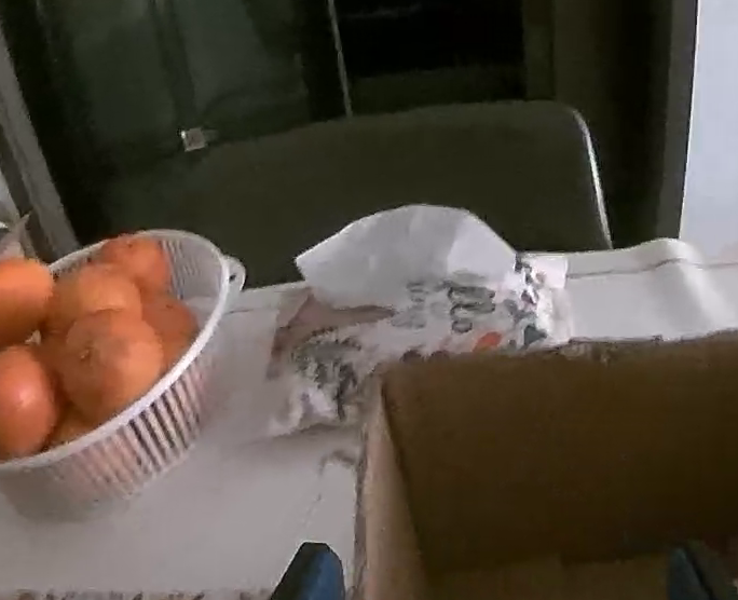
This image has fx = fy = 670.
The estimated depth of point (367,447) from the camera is 21.7 cm.
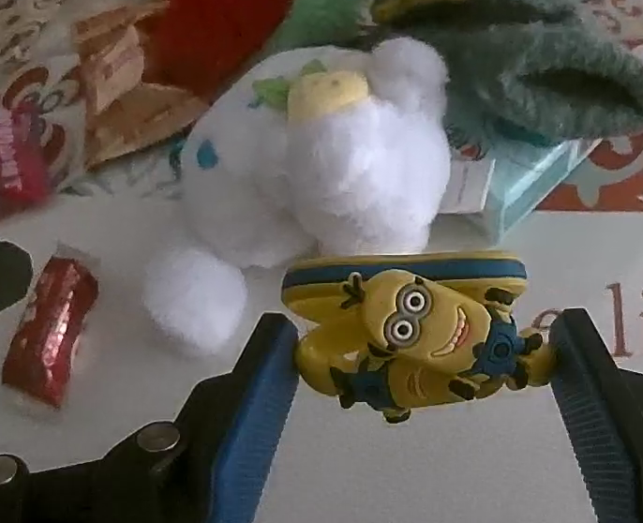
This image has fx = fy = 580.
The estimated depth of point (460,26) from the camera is 17.0 cm.
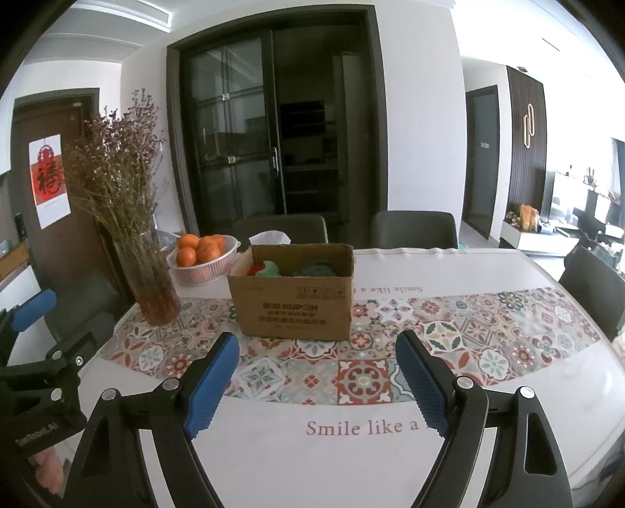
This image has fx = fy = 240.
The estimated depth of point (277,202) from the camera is 173.0 cm.
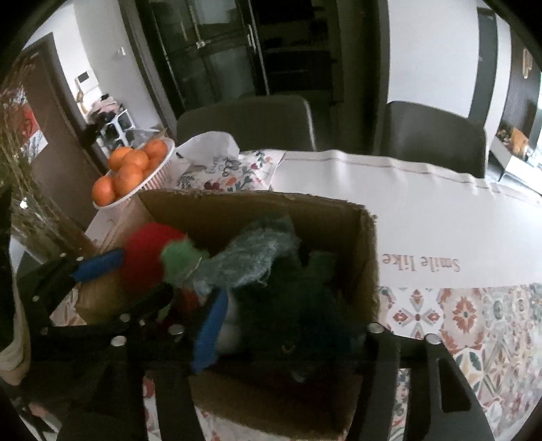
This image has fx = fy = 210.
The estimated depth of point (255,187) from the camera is 32.5 cm.
